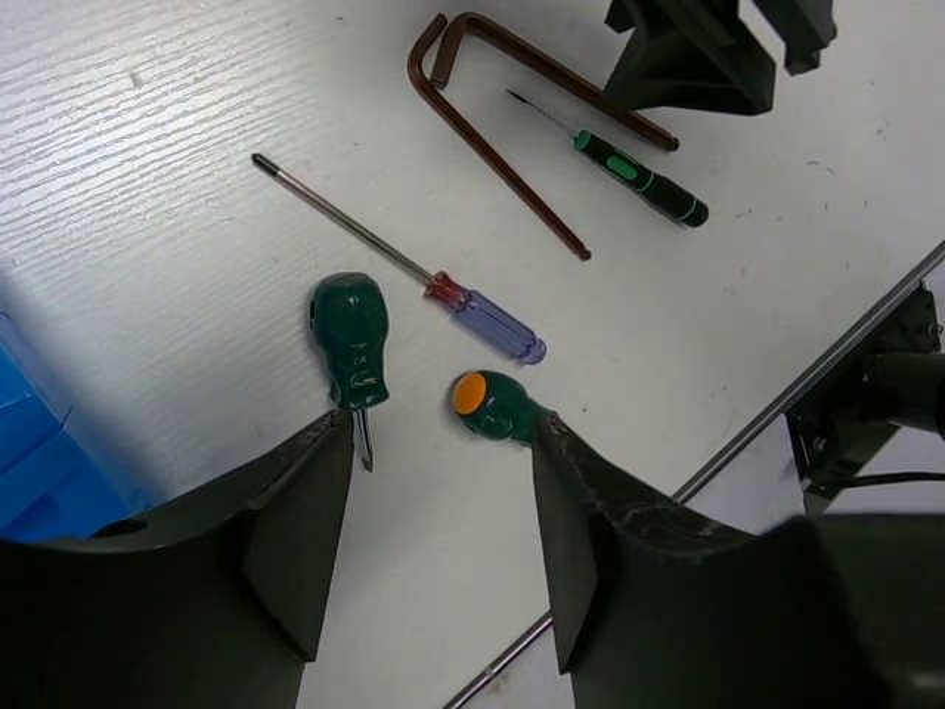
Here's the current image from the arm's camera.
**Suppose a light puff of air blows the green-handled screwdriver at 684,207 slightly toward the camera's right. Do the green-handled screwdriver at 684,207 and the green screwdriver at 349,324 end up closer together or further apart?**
Further apart.

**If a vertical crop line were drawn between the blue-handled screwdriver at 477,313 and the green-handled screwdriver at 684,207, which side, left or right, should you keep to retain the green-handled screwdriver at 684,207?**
Right.

